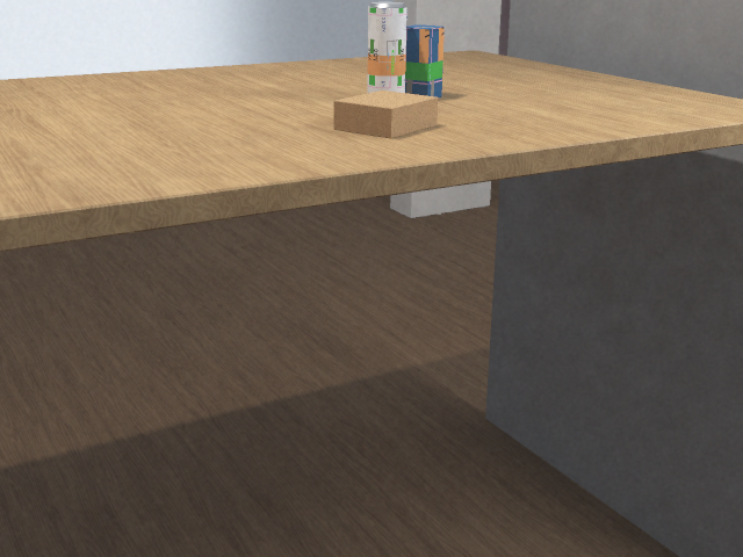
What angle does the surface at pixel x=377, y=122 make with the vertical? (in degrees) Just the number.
0
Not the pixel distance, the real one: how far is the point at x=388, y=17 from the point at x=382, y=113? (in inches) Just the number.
9.4
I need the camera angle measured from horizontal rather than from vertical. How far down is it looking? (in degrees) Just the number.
20
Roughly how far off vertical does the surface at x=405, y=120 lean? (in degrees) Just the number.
0
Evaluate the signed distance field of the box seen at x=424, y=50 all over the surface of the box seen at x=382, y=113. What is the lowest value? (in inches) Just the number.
5.6
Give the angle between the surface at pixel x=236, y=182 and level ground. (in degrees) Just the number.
2
